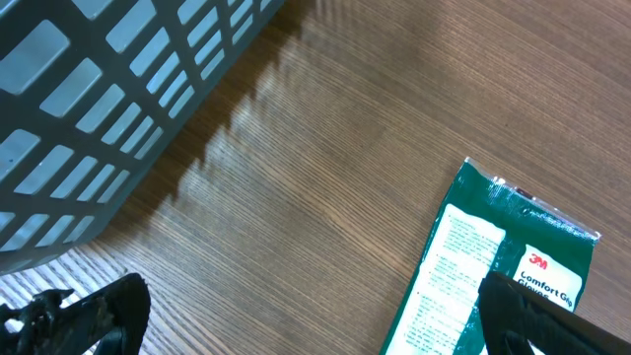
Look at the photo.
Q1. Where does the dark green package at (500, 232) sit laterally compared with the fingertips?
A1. Roughly 15.4 cm right for the dark green package at (500, 232).

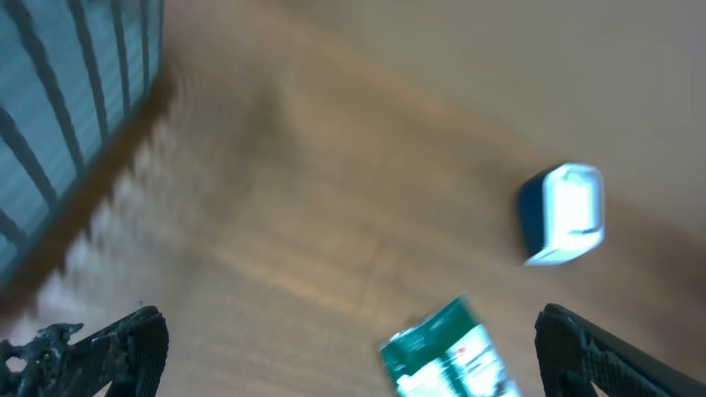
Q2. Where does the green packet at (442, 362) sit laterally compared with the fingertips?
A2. Roughly 9.8 cm right for the green packet at (442, 362).

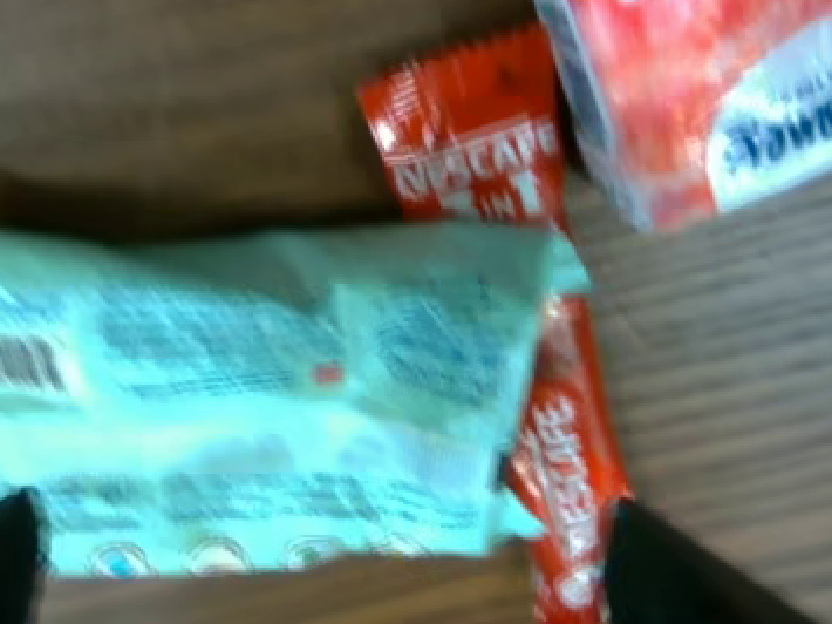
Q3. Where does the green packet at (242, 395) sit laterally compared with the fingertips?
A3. Roughly 1.4 cm left for the green packet at (242, 395).

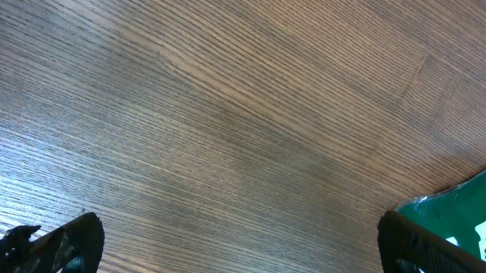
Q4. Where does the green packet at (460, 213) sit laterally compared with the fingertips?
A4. Roughly 17.6 cm right for the green packet at (460, 213).

